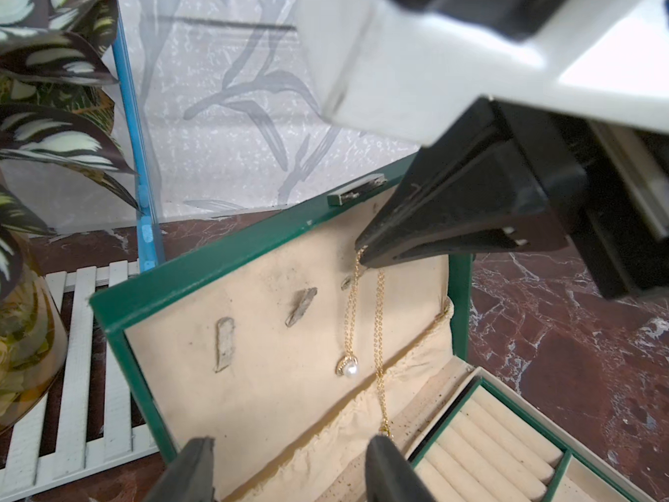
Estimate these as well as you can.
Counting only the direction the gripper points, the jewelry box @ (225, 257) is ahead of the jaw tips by 0.055 m.
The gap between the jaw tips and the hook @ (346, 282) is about 0.107 m.
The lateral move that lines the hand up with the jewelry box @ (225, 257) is 0.024 m left.
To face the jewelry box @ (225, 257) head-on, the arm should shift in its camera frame up.
